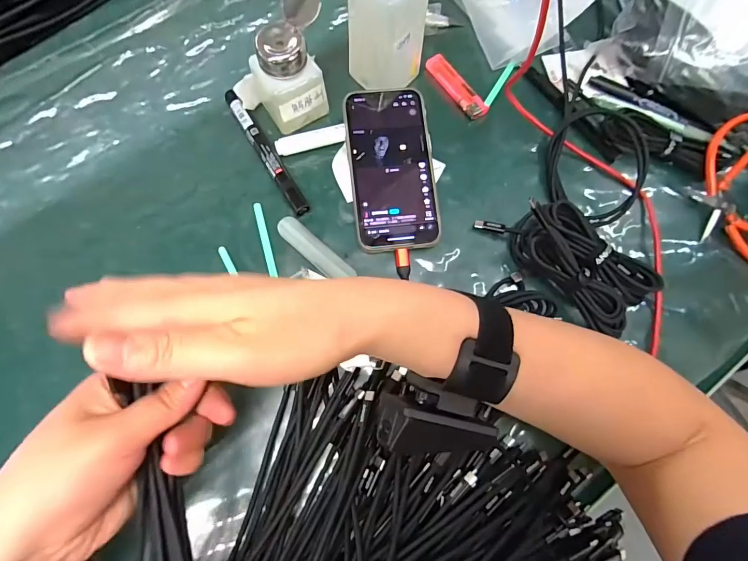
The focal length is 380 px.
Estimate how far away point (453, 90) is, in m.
0.374
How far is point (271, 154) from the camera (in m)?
0.345
